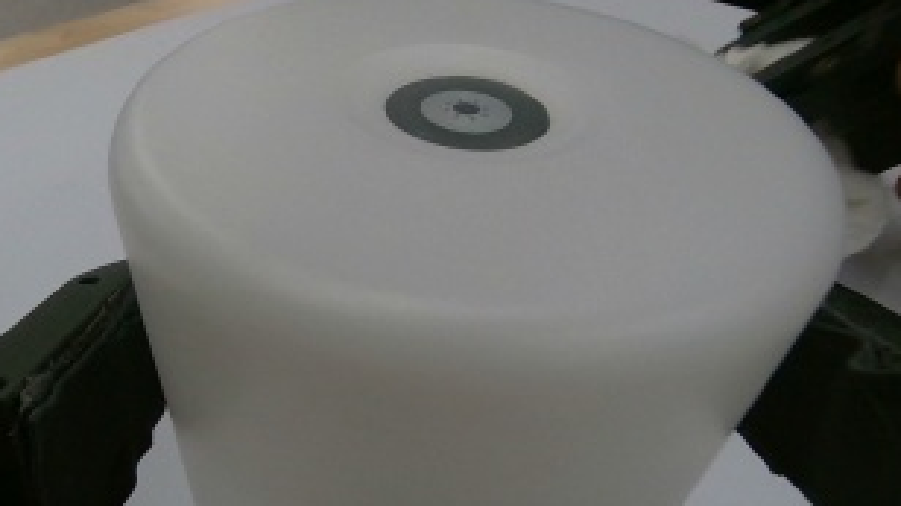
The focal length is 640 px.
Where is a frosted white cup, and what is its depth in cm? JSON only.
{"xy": [475, 329], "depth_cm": 4.7}
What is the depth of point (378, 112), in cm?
6.7
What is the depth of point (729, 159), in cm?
6.2
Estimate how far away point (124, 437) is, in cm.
8.2
